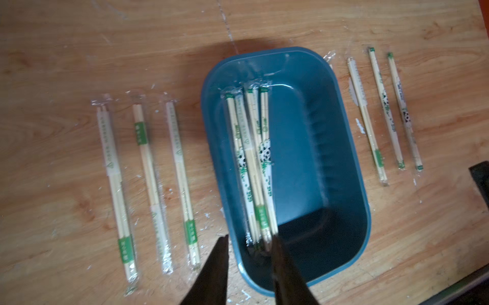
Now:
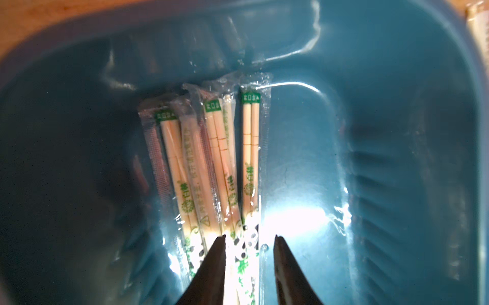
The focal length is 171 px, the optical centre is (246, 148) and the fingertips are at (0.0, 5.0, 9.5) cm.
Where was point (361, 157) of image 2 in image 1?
[312, 114]
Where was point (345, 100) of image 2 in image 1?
[302, 91]
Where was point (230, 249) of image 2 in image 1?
[258, 155]
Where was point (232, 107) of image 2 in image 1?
[256, 93]
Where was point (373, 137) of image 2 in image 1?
[314, 104]
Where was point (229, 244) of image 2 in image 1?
[257, 153]
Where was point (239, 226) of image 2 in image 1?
[261, 145]
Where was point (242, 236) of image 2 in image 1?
[263, 151]
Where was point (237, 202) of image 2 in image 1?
[260, 135]
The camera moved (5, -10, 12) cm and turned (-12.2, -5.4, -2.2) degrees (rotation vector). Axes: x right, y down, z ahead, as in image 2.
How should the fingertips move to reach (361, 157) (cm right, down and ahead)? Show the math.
Same point in image 1: (312, 114)
Lens distortion: small
Corrected for the turn = (312, 114) rotated by (12.2, 5.4, 2.2) degrees = (339, 75)
Disparity in y = 75 − 157 = -82 px
Pixels from centre = 75 − 148 = -73 px
Depth = (focal length × move down − pixels from centre × move ahead) ÷ disparity = (171 × (-10) − (-73) × 12) ÷ (-82) = (-1710 − (-876)) ÷ (-82) = -834 ÷ (-82) = 10.2 cm
Right of the camera = (x − centre x) × depth ÷ focal length = (361 − 246) × 10.2 ÷ 171 = 6.9 cm
Down from the camera = (y − centre y) × depth ÷ focal length = (157 − 148) × 10.2 ÷ 171 = 0.5 cm
From the fingertips = (right, down, depth) − fingertips = (6.9, 0.5, 10.2) − (0.0, 5.0, 9.5) = (6.9, -4.5, 0.7) cm
Would the fingertips close on that exact spot? no
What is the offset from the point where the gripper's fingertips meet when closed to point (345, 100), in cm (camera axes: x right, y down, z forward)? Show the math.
Same point in image 1: (302, 91)
Lens distortion: small, but non-square pixels can throw off triangulation
Estimated depth ≈ 10.3 cm
Right of the camera ≈ 5.9 cm
Down from the camera ≈ -2.7 cm
From the fingertips = (right, down, depth) − fingertips = (5.9, -2.7, 10.3) − (0.0, 5.0, 9.5) = (5.9, -7.7, 0.8) cm
Would the fingertips close on that exact spot? no
